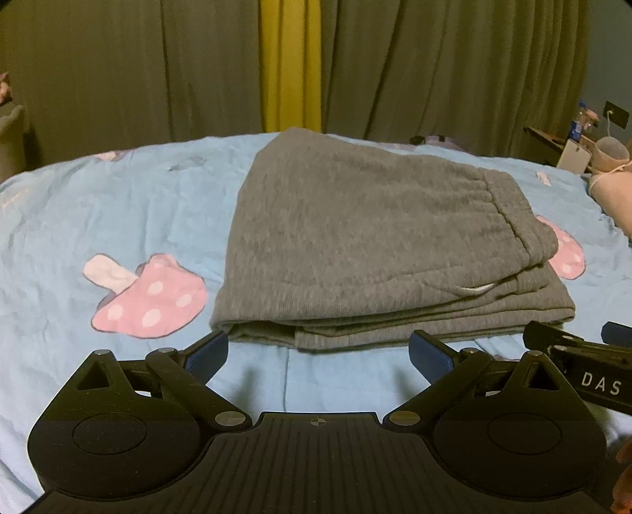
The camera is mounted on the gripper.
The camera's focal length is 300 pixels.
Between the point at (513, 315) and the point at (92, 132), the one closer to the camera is the point at (513, 315).
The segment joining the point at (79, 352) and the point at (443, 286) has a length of 10 in.
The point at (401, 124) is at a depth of 46 in.
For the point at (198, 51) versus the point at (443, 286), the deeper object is the point at (198, 51).
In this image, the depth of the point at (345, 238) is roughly 8 in.
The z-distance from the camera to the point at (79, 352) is 6 in.
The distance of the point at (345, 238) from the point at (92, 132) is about 56 in.
